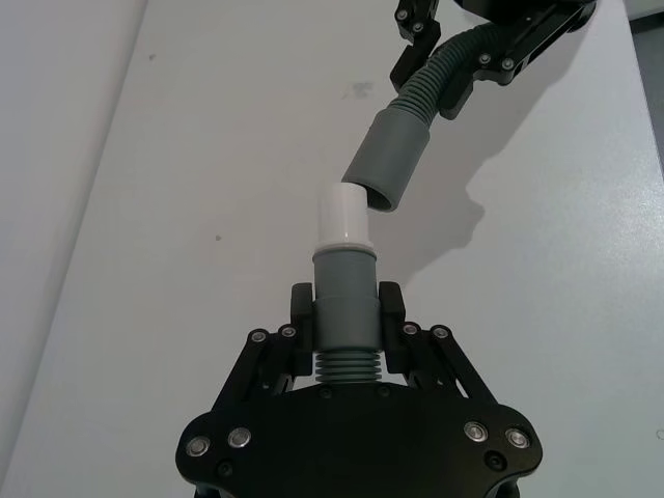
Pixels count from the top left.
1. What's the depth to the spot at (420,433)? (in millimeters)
about 99 mm
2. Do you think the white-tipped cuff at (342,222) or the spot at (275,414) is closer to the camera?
the spot at (275,414)
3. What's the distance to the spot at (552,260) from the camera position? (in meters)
about 0.239 m
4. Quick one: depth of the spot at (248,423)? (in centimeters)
about 10.2 cm
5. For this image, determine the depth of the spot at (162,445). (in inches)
about 10.2 in
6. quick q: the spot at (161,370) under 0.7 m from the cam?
yep
